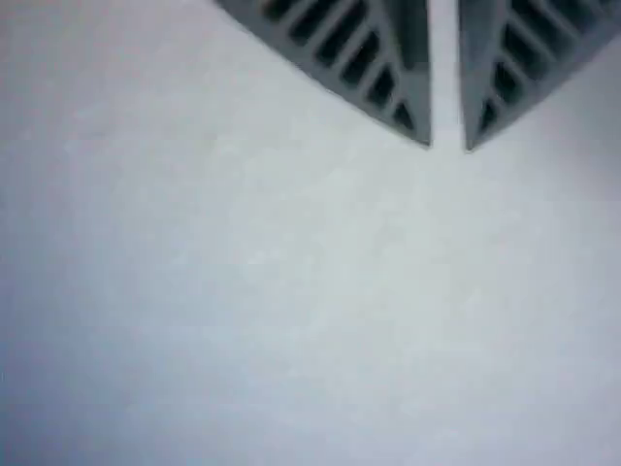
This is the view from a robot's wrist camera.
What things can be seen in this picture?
Two gripper fingers and a pale surface
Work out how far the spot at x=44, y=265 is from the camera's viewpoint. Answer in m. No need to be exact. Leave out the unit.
0.16
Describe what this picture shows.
Two grey, ribbed gripper fingers with pointed tips reach in from the top over a plain, pale surface with nothing on it.
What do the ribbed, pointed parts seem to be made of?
Grey plastic or rubber
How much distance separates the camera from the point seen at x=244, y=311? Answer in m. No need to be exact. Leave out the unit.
0.17
